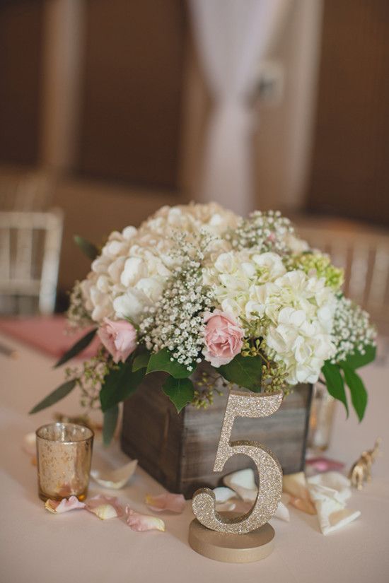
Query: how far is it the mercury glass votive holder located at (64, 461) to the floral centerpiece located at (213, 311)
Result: Around 18.8 centimeters
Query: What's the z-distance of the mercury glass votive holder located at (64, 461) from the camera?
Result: Around 106.3 centimeters
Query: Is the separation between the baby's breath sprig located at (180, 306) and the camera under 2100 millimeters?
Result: Yep
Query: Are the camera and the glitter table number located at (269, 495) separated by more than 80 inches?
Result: Nope
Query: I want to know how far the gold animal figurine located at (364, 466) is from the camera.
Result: Around 117.5 centimeters
